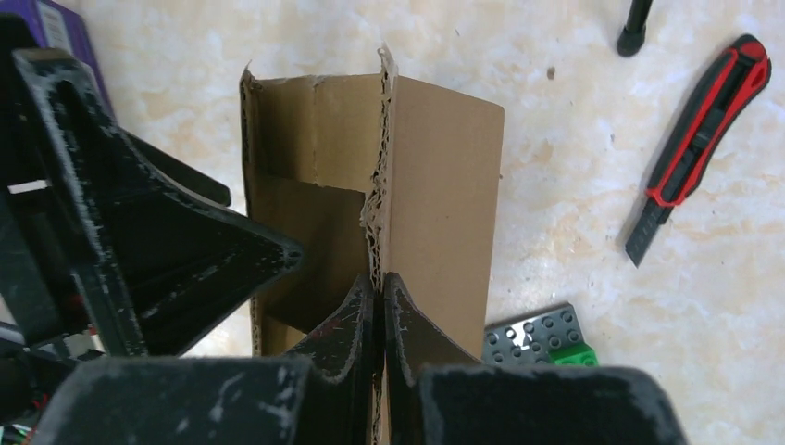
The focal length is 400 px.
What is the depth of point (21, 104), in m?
0.127
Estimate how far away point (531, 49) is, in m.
0.335
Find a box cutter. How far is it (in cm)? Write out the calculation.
Pixel: (699, 149)
Endpoints: (631, 232), (759, 43)
Size in pixels = sqrt((759 - 631)^2 + (232 - 43)^2) = 228 px
Real size: about 17.0 cm
Distance = focal length * real size / size in pixels = 400 * 17.0 / 228 = 29.8 cm
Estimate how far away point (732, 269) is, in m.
0.324
